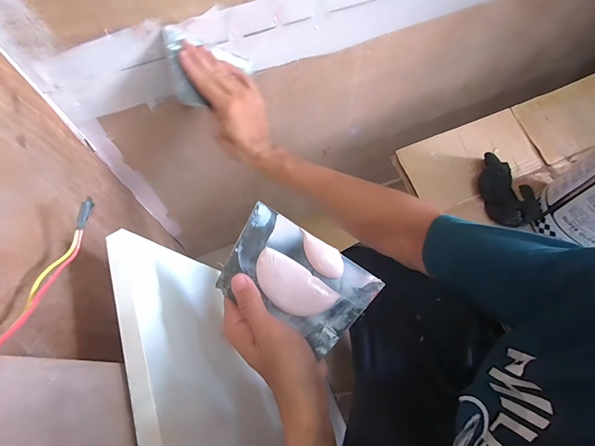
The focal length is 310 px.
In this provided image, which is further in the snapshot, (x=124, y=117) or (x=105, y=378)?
(x=124, y=117)

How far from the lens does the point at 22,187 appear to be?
0.970ft

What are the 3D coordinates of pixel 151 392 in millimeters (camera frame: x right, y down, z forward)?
(-115, 133, 246)

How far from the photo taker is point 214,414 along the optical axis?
0.976 feet

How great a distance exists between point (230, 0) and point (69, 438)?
47.0 centimetres

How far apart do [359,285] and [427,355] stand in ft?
1.033

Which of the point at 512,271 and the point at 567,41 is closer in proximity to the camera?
the point at 512,271

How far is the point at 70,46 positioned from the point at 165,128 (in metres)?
0.168

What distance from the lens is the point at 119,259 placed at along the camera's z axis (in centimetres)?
30.0

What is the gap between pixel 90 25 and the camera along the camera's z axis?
0.364 m

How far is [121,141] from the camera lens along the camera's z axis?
0.508m

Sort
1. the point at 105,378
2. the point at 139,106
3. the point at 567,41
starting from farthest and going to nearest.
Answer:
the point at 567,41 → the point at 139,106 → the point at 105,378

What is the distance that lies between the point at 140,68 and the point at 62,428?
1.364 ft

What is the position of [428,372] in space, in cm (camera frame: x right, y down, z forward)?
(21.1, 24.2, 50.6)

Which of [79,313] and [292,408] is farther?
[79,313]

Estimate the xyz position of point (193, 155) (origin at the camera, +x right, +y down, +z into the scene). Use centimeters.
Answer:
(-19.7, -12.7, 59.0)

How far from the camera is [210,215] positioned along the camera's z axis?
78.6 cm

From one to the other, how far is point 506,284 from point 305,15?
0.438m

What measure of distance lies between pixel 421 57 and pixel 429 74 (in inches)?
2.40

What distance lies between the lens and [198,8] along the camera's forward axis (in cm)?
39.6

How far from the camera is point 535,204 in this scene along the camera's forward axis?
0.539 m

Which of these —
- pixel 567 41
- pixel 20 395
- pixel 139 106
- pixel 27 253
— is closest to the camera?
pixel 20 395

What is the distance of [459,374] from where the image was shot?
488 millimetres
